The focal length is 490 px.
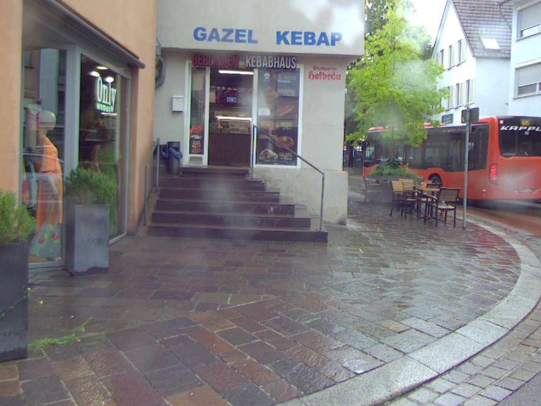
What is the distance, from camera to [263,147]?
34.2 ft

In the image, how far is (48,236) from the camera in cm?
595

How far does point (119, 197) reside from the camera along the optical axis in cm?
822

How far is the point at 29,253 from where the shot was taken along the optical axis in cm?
590

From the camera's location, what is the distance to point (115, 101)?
26.5 ft

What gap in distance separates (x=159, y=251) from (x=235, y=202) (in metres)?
1.53

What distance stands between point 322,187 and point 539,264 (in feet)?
14.3

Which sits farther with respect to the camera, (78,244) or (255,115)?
(255,115)

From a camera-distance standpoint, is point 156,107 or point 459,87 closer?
point 156,107

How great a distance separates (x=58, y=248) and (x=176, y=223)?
2.64m

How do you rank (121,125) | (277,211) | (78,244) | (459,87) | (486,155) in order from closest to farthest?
(78,244), (121,125), (277,211), (486,155), (459,87)

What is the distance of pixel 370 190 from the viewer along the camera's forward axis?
16.1 m

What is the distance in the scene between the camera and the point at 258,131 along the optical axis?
33.6 feet

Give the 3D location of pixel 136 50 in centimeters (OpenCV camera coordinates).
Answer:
(-224, -244, 807)

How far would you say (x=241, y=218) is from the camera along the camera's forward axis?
8.53 m

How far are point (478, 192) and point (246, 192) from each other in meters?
10.5

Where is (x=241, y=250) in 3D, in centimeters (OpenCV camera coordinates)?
(-50, 77, 845)

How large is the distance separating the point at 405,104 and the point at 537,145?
4.36 metres

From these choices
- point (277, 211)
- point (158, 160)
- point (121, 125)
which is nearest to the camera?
point (121, 125)

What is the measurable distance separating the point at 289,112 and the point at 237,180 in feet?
6.75

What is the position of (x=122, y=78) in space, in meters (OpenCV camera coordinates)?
(-2.44, -1.97, 7.99)

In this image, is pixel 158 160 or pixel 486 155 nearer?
pixel 158 160

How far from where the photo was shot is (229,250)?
8.36 m
